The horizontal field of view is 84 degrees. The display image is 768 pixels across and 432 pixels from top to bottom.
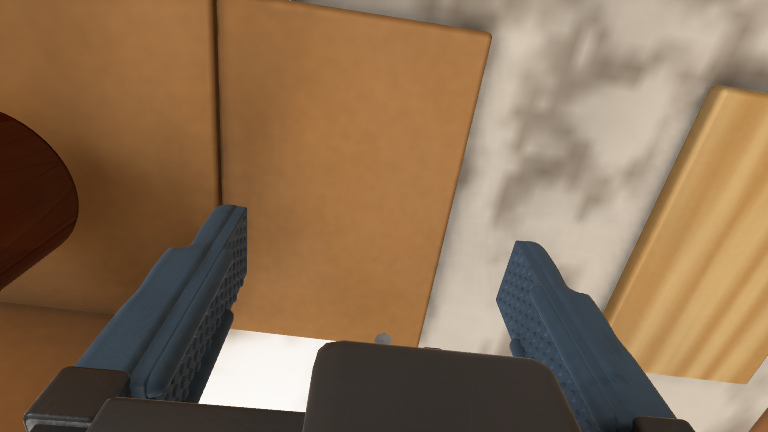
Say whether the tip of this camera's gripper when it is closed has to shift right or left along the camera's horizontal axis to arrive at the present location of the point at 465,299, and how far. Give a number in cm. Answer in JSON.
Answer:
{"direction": "right", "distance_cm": 3.9}

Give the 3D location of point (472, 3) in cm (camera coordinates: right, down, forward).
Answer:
(2.9, -6.9, 14.0)

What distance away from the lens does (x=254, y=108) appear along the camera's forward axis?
5.95 inches

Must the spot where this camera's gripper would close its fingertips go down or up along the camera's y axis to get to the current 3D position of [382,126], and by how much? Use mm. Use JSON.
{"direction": "up", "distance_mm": 47}

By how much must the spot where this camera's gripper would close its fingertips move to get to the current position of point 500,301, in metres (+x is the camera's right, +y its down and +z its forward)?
(0.045, 0.017, 0.004)

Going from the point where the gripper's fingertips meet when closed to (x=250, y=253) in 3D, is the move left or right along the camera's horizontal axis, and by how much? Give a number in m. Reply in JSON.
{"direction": "left", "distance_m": 0.054}

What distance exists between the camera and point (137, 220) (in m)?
0.169

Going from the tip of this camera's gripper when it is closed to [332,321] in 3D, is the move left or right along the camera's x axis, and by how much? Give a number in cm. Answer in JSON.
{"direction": "left", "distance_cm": 2.2}

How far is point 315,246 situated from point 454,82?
0.084 m

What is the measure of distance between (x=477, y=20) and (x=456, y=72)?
0.018 meters

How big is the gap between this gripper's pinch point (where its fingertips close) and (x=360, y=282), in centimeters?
3.1

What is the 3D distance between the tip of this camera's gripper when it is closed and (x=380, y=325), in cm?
5.1

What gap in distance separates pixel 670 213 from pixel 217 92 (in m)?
0.174

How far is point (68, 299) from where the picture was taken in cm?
18.7

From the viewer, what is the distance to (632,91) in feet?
0.500

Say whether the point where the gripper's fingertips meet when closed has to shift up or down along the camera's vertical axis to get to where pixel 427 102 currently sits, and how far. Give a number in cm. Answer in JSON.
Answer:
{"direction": "up", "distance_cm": 5.4}

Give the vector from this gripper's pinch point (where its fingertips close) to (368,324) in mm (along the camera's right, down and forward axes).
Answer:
(-5, 34, 37)

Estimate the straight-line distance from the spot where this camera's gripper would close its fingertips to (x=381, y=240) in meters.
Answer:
0.018

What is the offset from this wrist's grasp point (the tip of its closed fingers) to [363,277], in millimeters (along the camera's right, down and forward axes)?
(-7, 11, 25)

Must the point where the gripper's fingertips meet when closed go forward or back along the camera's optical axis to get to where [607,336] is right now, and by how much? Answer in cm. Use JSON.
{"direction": "back", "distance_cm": 4.4}
